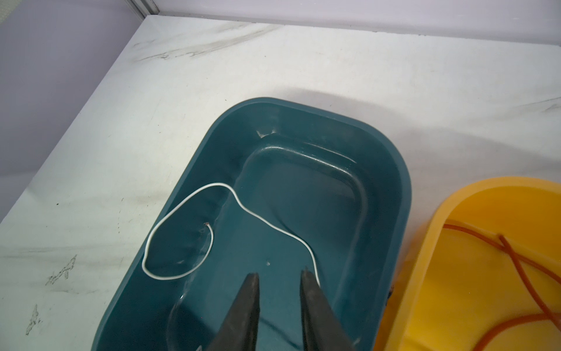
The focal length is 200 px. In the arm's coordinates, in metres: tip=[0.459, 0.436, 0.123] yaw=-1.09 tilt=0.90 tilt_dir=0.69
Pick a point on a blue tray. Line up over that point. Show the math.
Blue tray: at (312, 168)
Going straight down, the gripper lands at: (301, 272)
Gap right in the image ≈ 0.018 m
Gap up in the image ≈ 0.091 m
Image right, in the arm's axes = (cos(yaw), sin(yaw)) = (cos(-1.09), sin(-1.09)) = (0.462, -0.887)
Image up, in the arm's axes = (-sin(yaw), cos(yaw)) = (0.887, 0.462)
Move = gap right · image right + gap up · image up = 0.018 · (0.462, -0.887) + 0.091 · (0.887, 0.462) = (0.089, 0.026) m
New position = tip + move = (0.459, 0.436) + (0.089, 0.026) = (0.548, 0.462) m
Distance to move = √(0.089² + 0.026²) = 0.093 m
Already lined up (within 0.02 m)? 0.093 ≥ 0.02, so no
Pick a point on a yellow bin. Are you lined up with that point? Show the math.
Yellow bin: at (460, 290)
Going straight down, the gripper lands at: (301, 272)
Gap right in the image ≈ 0.119 m
Gap up in the image ≈ -0.011 m
Image right, in the arm's axes = (cos(yaw), sin(yaw)) = (cos(-1.09), sin(-1.09)) = (0.462, -0.887)
Image up, in the arm's axes = (-sin(yaw), cos(yaw)) = (0.887, 0.462)
Move = gap right · image right + gap up · image up = 0.119 · (0.462, -0.887) + (-0.011) · (0.887, 0.462) = (0.045, -0.111) m
New position = tip + move = (0.459, 0.436) + (0.045, -0.111) = (0.504, 0.325) m
Distance to move = √(0.045² + (-0.111)²) = 0.120 m
Lined up (within 0.02 m)? 0.120 ≥ 0.02, so no
